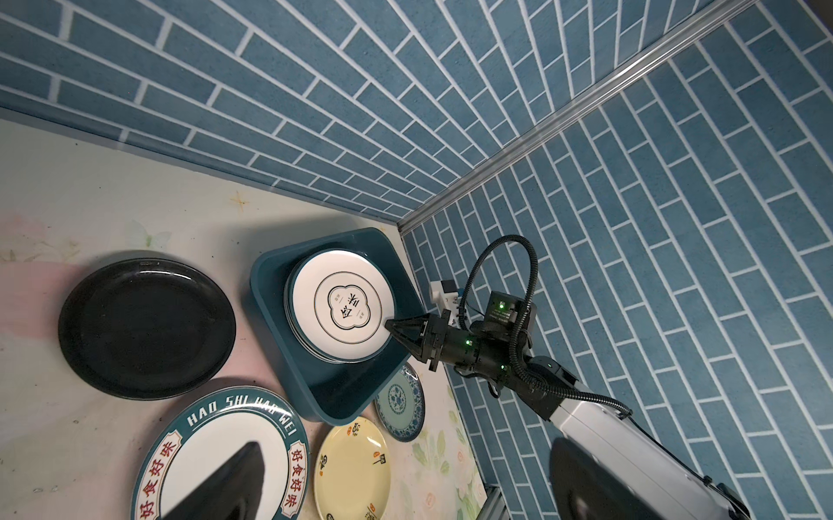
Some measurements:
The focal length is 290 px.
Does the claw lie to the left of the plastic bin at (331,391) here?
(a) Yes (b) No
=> b
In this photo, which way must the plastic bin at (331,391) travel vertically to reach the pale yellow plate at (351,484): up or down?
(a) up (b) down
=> b
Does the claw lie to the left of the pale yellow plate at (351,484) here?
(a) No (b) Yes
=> a
